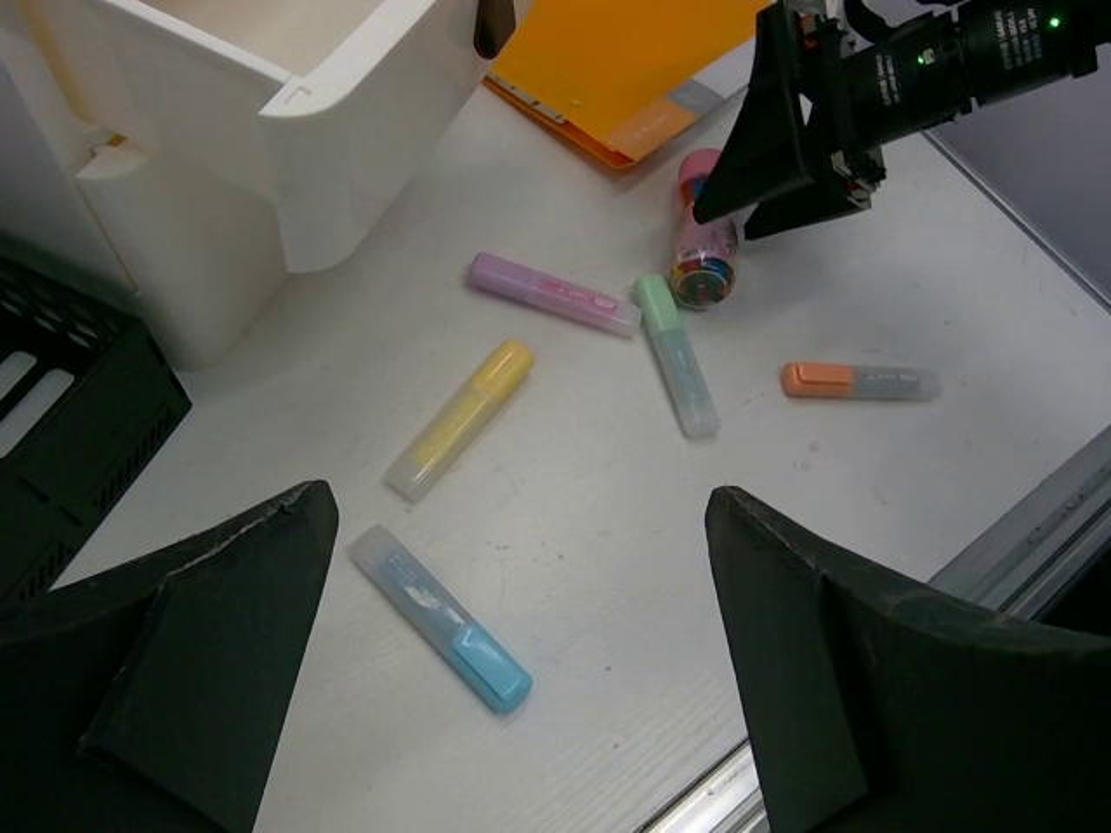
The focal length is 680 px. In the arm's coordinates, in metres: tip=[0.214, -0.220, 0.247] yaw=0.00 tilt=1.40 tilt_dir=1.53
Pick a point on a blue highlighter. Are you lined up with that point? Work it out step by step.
Blue highlighter: pixel (434, 611)
Where the gripper would land, going straight down: (440, 671)
Error right in the image ≈ -0.006 m
Error up in the image ≈ 0.028 m
Image right, in the arm's axes = (cos(yaw), sin(yaw)) = (cos(0.00), sin(0.00)) = (1.000, 0.000)
Image up, in the arm's axes = (-sin(yaw), cos(yaw)) = (0.000, 1.000)
Move = error right × image right + error up × image up = -0.006 × (1.000, 0.000) + 0.028 × (0.000, 1.000) = (-0.006, 0.028) m
Goal = tip + move = (0.214, -0.220) + (-0.006, 0.028) = (0.208, -0.192) m
Distance to move = √((-0.006)² + 0.028²) = 0.029 m
Lined up (within 0.02 m)? 0.029 ≥ 0.02, so no
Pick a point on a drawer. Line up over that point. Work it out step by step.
Drawer: pixel (315, 103)
Where the gripper would land, going straight down: (440, 671)
Error right in the image ≈ -0.065 m
Error up in the image ≈ 0.126 m
Image right, in the arm's axes = (cos(yaw), sin(yaw)) = (cos(0.00), sin(0.00)) = (1.000, 0.000)
Image up, in the arm's axes = (-sin(yaw), cos(yaw)) = (0.000, 1.000)
Move = error right × image right + error up × image up = -0.065 × (1.000, 0.000) + 0.126 × (0.000, 1.000) = (-0.065, 0.126) m
Goal = tip + move = (0.214, -0.220) + (-0.065, 0.126) = (0.149, -0.094) m
Distance to move = √((-0.065)² + 0.126²) = 0.142 m
Already lined up (within 0.02 m)? 0.142 ≥ 0.02, so no
